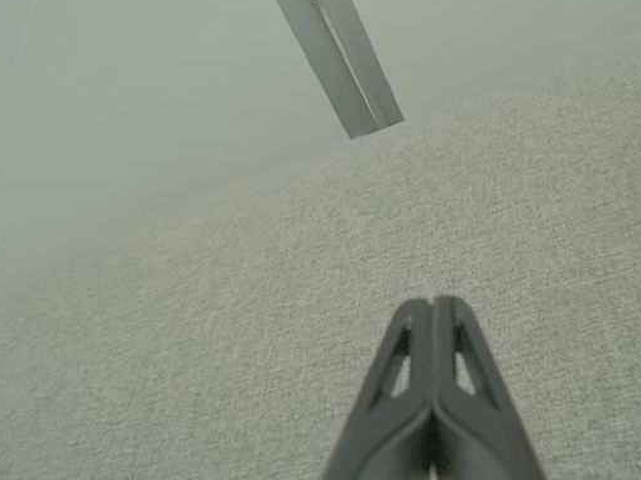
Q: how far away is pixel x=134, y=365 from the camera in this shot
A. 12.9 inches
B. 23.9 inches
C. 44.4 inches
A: A
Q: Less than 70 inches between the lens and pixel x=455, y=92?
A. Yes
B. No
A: A
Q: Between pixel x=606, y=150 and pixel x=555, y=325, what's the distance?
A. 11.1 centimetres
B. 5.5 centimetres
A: A
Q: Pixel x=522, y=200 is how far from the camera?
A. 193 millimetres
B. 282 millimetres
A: B
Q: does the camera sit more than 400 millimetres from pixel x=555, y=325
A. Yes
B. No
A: B
